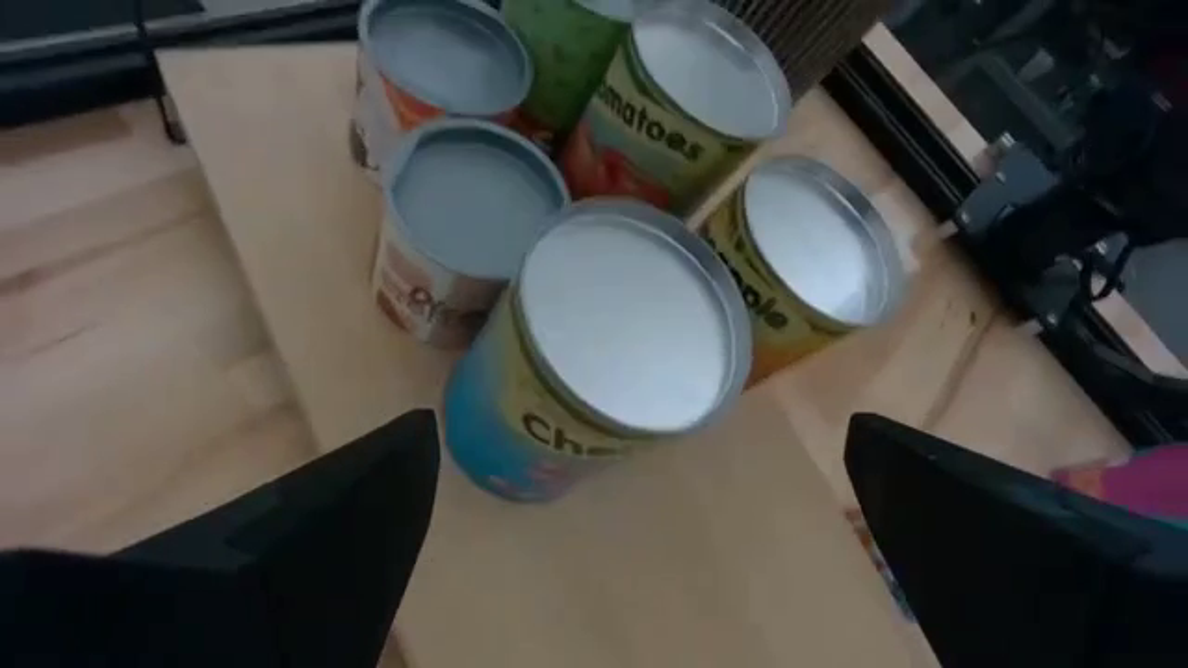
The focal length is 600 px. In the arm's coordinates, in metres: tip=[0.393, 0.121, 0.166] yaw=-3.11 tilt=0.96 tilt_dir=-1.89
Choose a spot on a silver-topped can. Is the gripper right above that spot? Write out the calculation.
Silver-topped can: at (476, 193)
Where the gripper would land: (471, 561)
Gap right in the picture ~ -0.027 m
Gap up in the picture ~ 0.107 m
Picture right, in the arm's axes = (cos(yaw), sin(yaw)) = (cos(-3.11), sin(-3.11)) = (-1.000, -0.032)
Picture up, in the arm's axes = (-sin(yaw), cos(yaw)) = (0.032, -1.000)
Move = gap right * picture right + gap up * picture up = -0.027 * (-1.000, -0.032) + 0.107 * (0.032, -1.000) = (0.030, -0.106) m
New position = tip + move = (0.393, 0.121) + (0.030, -0.106) = (0.423, 0.015) m
Distance to move = sqrt(0.030**2 + (-0.106)**2) = 0.110 m
Lined up (within 0.02 m)? 0.110 >= 0.02, so no
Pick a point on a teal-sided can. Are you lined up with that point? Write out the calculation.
Teal-sided can: at (580, 383)
Where the gripper would land: (471, 561)
Gap right in the picture ~ -0.003 m
Gap up in the picture ~ 0.023 m
Picture right, in the arm's axes = (cos(yaw), sin(yaw)) = (cos(-3.11), sin(-3.11)) = (-1.000, -0.032)
Picture up, in the arm's axes = (-sin(yaw), cos(yaw)) = (0.032, -1.000)
Move = gap right * picture right + gap up * picture up = -0.003 * (-1.000, -0.032) + 0.023 * (0.032, -1.000) = (0.004, -0.023) m
New position = tip + move = (0.393, 0.121) + (0.004, -0.023) = (0.397, 0.098) m
Distance to move = sqrt(0.004**2 + (-0.023)**2) = 0.023 m
Lined up (within 0.02 m)? 0.023 >= 0.02, so no
